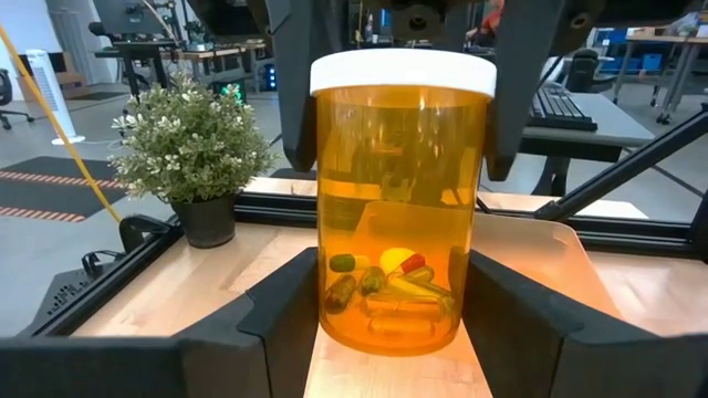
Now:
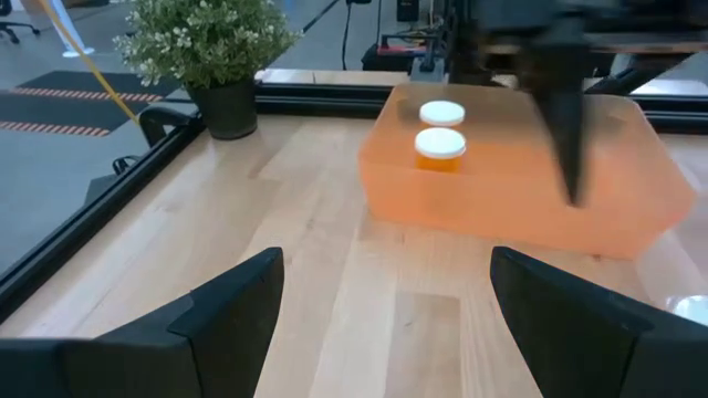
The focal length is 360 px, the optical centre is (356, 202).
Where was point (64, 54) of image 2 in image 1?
[53, 141]
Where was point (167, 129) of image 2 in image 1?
[146, 236]
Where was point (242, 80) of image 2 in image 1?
[224, 195]
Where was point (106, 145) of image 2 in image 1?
[78, 232]
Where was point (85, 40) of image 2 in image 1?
[77, 129]
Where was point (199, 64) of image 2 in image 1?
[184, 184]
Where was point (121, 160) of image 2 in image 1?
[91, 255]
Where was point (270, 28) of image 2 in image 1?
[253, 154]
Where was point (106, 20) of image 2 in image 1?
[102, 112]
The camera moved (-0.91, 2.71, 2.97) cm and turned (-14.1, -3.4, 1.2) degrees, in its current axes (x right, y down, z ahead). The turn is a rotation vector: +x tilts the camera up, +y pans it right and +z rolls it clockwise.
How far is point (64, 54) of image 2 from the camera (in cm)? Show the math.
Match in image 1: (53, 141)
Lens distortion: small
With the camera's turn undone = (53, 141) rotated by (14.1, 3.4, -1.2) degrees = (66, 56)
Shift in x = 66 - 64 = 2 px, too small to triangulate
Depth by eye ~ 353.8 cm
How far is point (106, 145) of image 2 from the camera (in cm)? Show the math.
Match in image 1: (78, 232)
Lens distortion: small
With the camera's turn undone = (78, 232) rotated by (14.1, 3.4, -1.2) degrees = (108, 149)
Shift in y = 149 - 145 = 4 px, too small to triangulate
Depth by eye ~ 215.2 cm
